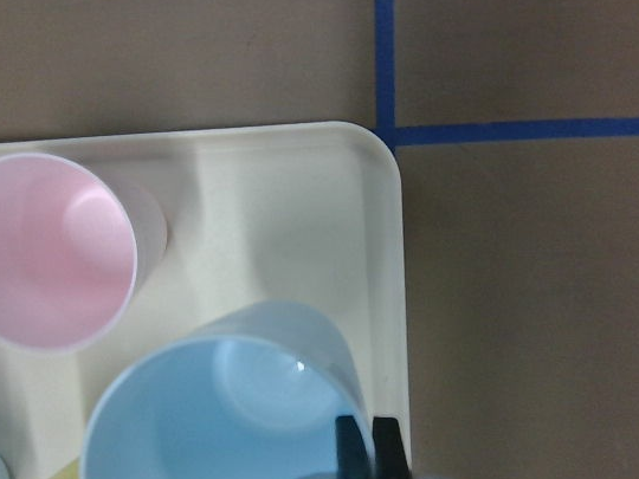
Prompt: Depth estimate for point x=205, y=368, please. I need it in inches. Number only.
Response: 8.4

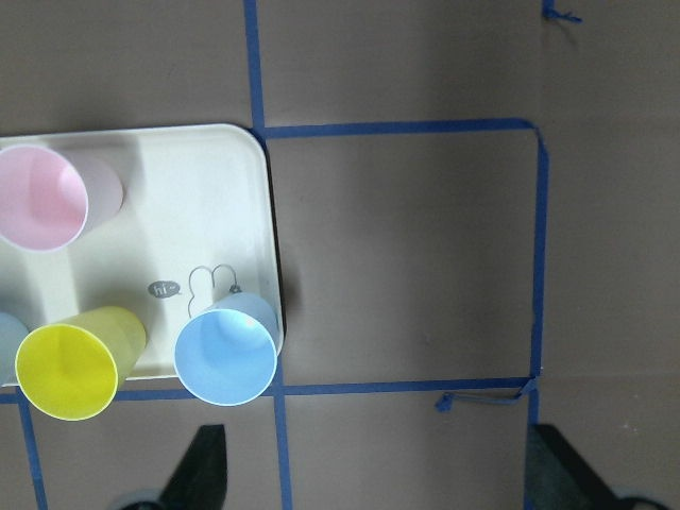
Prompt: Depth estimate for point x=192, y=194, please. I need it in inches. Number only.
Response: 16.6

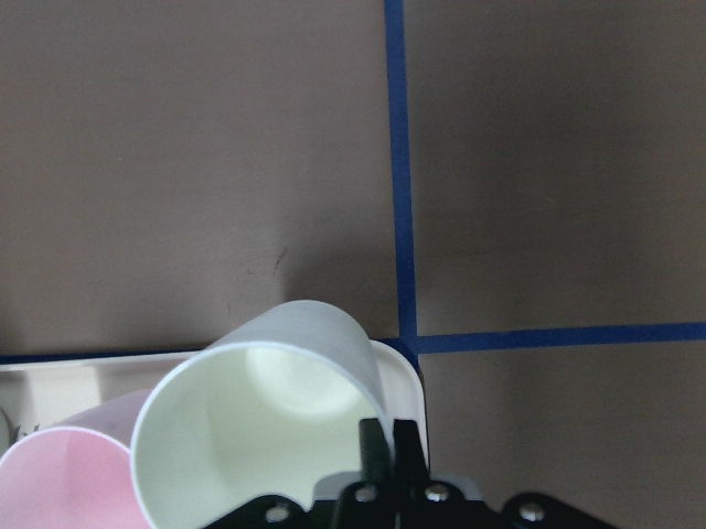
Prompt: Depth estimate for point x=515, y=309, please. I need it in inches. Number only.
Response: 11.0

